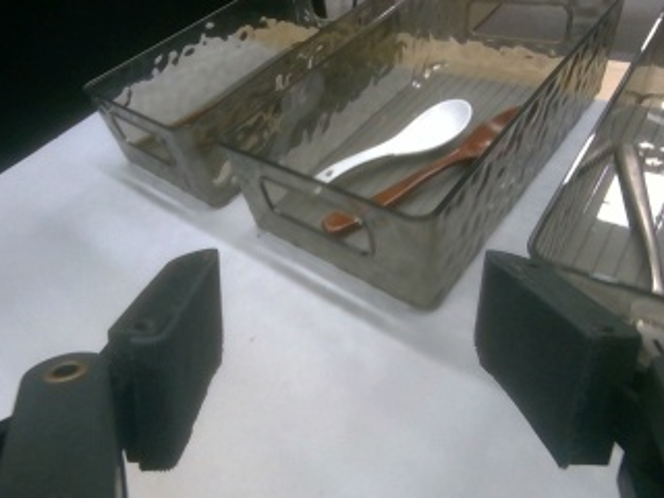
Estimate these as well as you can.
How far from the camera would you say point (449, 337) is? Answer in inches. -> About 9.7 inches.
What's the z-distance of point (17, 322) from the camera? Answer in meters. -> About 0.313 meters.
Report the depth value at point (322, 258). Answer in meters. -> About 0.295 meters.
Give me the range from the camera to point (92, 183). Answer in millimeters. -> About 414 millimeters.
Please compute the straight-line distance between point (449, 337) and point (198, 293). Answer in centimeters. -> About 19.4 centimeters.
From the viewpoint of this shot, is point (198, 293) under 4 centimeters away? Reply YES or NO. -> NO.
